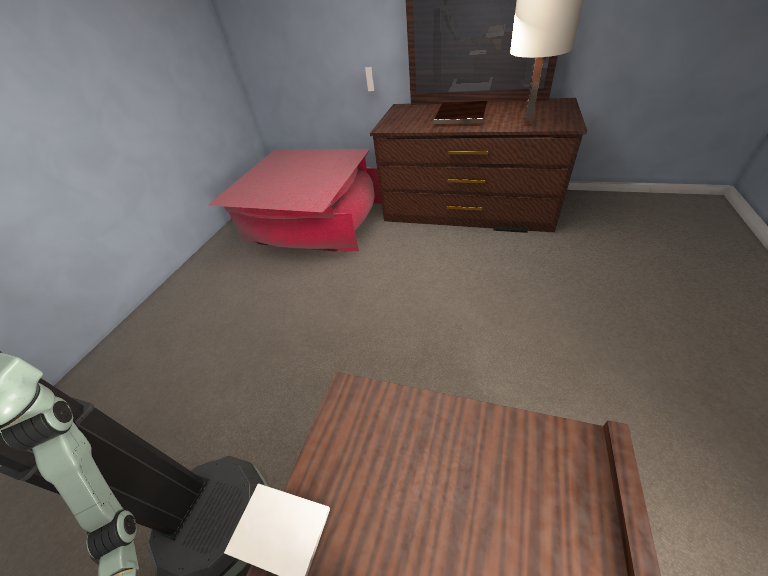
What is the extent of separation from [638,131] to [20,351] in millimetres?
5808

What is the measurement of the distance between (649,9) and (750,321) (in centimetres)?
266.5

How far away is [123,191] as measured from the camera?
120.97 inches

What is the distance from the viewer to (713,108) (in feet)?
10.381

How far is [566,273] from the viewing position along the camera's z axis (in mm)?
2994

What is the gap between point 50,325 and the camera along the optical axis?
8.744 feet

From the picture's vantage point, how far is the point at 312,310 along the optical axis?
118.80 inches

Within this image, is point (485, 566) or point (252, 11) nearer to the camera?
point (485, 566)

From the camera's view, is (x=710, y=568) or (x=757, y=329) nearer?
(x=710, y=568)

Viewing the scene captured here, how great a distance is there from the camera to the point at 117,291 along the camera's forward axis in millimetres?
3126

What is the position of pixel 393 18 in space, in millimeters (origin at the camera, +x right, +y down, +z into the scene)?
(96, -2710, 3372)

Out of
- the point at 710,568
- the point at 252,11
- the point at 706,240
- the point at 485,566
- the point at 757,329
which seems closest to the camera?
the point at 485,566

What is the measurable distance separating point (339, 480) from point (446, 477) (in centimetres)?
40.6

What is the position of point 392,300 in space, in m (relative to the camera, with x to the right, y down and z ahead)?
(0.076, 0.112, 2.995)

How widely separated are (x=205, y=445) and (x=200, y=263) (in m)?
2.180

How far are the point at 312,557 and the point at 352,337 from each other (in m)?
1.703

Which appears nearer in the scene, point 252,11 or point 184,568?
point 184,568

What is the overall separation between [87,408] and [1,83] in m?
2.571

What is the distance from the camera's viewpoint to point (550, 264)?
10.169 feet

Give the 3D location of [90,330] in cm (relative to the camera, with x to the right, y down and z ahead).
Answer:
(-257.8, 37.3, 294.6)

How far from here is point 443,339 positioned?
103.51 inches

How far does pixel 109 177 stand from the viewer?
2947 mm

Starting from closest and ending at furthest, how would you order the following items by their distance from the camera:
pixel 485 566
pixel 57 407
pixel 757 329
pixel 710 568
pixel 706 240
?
1. pixel 57 407
2. pixel 485 566
3. pixel 710 568
4. pixel 757 329
5. pixel 706 240
